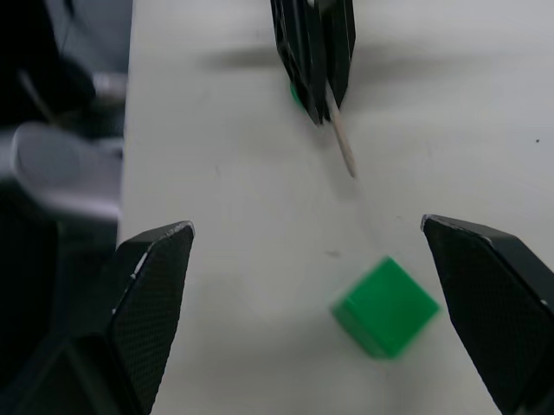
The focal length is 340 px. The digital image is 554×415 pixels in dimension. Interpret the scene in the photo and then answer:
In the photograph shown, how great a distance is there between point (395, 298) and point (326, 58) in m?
0.11

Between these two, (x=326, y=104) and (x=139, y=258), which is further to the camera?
(x=326, y=104)

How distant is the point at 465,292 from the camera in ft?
0.26

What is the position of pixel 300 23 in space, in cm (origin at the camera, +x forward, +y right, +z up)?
(15.1, 1.1, 8.1)

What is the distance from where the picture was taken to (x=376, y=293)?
0.12 m

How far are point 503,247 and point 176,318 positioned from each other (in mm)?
77

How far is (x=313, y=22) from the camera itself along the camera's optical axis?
0.15 m

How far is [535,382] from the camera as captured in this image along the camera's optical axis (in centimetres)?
6.0

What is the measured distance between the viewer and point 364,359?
0.13 metres

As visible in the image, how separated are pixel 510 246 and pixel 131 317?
0.08 meters

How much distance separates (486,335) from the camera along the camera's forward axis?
7.1cm

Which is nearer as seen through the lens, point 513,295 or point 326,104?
point 513,295

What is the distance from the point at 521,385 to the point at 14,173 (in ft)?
1.14

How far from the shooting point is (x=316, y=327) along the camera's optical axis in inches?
5.30

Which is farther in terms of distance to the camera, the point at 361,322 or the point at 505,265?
the point at 361,322

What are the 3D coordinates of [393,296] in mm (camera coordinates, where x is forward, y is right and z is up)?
(122, 42, -33)

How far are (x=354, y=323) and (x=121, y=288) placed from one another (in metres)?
0.09

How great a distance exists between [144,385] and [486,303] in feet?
0.23

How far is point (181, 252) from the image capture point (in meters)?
0.09

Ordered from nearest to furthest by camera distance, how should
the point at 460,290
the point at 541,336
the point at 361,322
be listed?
the point at 541,336, the point at 460,290, the point at 361,322

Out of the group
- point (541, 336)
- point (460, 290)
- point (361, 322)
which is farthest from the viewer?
point (361, 322)

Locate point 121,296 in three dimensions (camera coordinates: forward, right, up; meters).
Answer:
(0.059, -0.027, -0.016)

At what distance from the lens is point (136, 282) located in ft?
0.20
